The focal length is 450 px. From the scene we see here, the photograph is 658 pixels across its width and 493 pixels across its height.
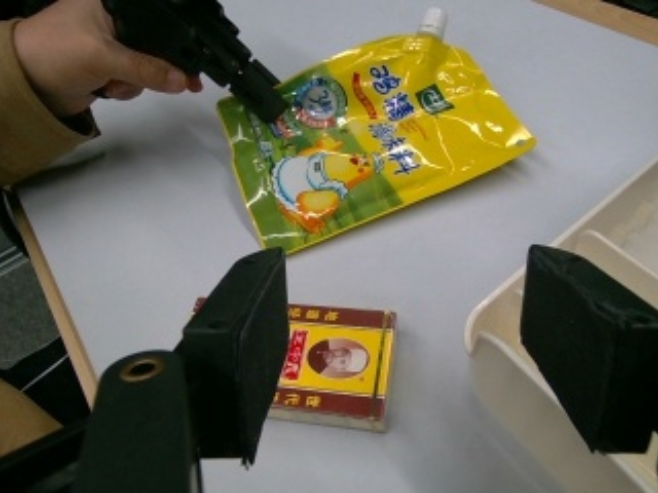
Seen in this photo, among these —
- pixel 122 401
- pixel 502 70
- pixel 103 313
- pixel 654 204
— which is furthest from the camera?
pixel 502 70

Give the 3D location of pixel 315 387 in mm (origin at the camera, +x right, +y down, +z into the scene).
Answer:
(-6, 71, 226)

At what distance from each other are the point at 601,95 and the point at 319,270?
0.887 ft

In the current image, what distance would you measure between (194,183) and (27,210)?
0.463 feet

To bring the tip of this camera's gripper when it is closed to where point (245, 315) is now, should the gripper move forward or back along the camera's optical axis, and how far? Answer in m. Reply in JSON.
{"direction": "back", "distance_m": 0.036}

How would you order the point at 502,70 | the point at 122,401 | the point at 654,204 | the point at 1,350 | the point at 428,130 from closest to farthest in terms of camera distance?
the point at 122,401, the point at 654,204, the point at 428,130, the point at 502,70, the point at 1,350

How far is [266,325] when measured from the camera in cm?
8.4

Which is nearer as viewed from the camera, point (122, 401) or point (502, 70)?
point (122, 401)

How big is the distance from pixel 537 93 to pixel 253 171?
24.2cm

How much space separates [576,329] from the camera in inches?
2.96

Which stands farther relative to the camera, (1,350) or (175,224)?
(1,350)

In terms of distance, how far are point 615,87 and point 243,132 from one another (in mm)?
304

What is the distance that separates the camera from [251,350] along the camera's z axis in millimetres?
76

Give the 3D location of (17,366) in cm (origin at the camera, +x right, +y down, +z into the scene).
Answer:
(-30.0, 11.7, 45.8)

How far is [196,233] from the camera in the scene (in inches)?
13.26

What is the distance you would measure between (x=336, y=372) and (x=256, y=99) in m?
0.215

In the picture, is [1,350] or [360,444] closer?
[360,444]

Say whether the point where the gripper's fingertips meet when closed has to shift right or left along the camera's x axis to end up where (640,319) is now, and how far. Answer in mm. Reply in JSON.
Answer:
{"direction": "right", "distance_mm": 30}

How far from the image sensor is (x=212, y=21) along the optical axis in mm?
334

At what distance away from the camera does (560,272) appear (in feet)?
0.268

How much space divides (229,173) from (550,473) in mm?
299

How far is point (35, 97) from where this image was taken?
33.2 cm

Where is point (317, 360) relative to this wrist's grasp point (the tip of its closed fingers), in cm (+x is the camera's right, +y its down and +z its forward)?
(-2.4, 5.3, 12.3)

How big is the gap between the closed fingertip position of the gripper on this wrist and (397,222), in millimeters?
199

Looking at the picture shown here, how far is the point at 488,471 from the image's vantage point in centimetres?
20.8

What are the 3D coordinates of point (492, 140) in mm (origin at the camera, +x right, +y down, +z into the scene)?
(119, -77, 317)

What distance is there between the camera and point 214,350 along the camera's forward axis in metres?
0.070
